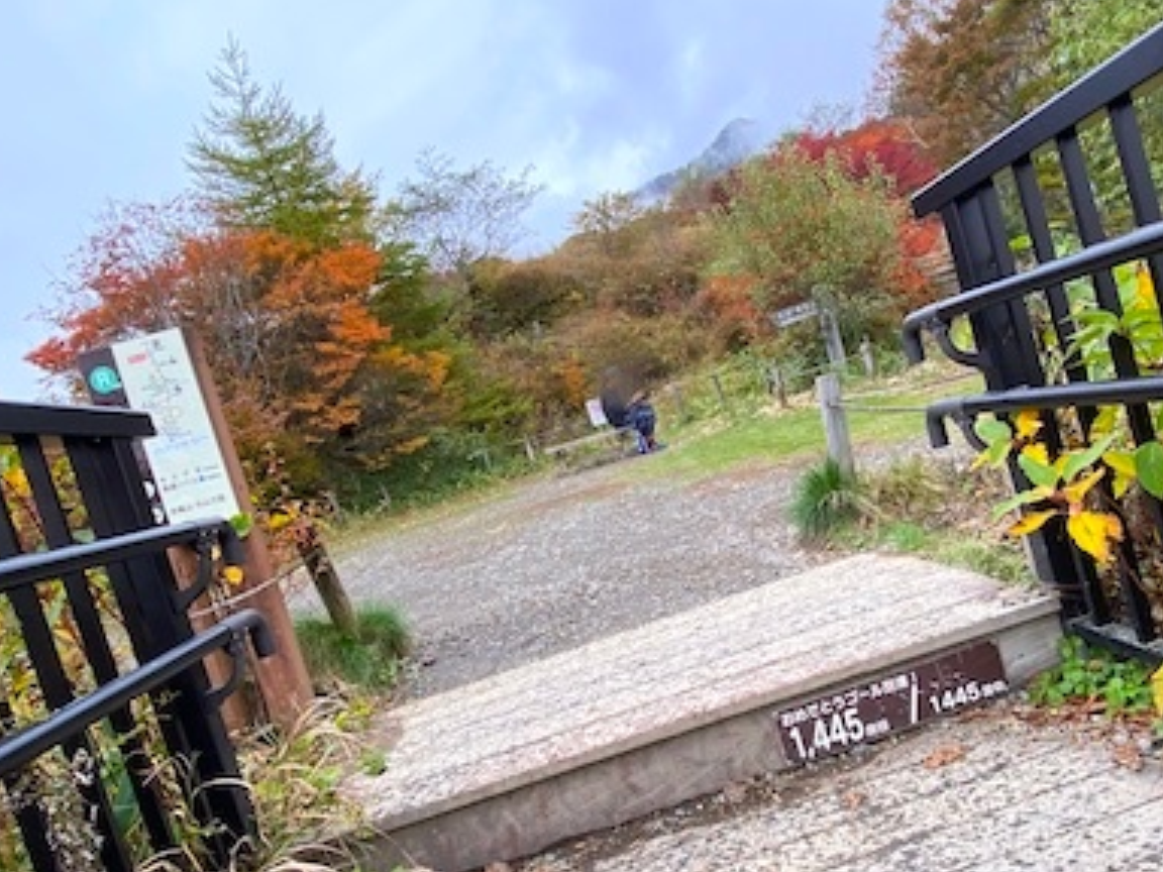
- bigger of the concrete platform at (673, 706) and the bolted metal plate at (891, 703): the concrete platform
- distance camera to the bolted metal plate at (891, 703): 2.60 m
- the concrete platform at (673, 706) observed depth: 2.61 m
